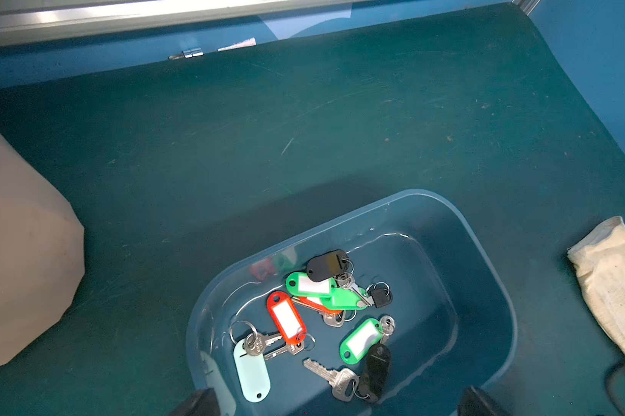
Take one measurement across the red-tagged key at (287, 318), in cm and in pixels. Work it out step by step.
Actual size: about 4.8 cm
Opposite edges: (273, 293), (300, 342)
Size in the image = sqrt((300 - 273)^2 + (342 - 293)^2) = 56 px
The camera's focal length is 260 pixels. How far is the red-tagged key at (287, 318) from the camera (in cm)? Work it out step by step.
Distance from the camera = focal length * actual size / size in the image = 260 * 4.8 / 56 = 22.3 cm
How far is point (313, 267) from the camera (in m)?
0.238
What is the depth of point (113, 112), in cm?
24.7
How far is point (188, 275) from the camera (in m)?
0.224
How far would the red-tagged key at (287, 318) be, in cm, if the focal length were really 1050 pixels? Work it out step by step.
Distance from the camera = focal length * actual size / size in the image = 1050 * 4.8 / 56 = 90.0 cm
